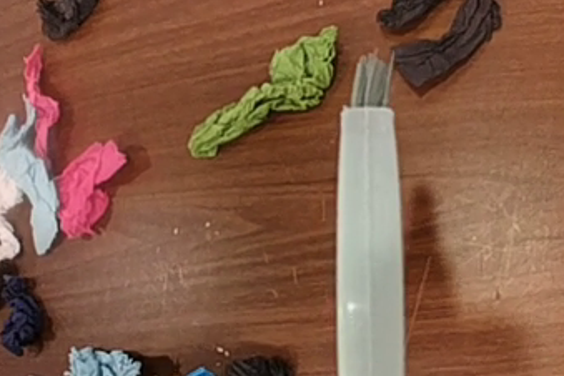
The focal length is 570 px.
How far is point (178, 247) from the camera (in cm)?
32.4
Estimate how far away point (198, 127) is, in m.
0.316
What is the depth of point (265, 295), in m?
0.309
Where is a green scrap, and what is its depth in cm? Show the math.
Location: (301, 69)
Opposite edges: (192, 135), (334, 58)
Apparent size = √((334 - 192)² + (135 - 58)²) = 162 px
Actual size ≈ 9.3 cm
Distance = focal length × actual size / apparent size = 570 × 9.3 / 162 = 32.7 cm
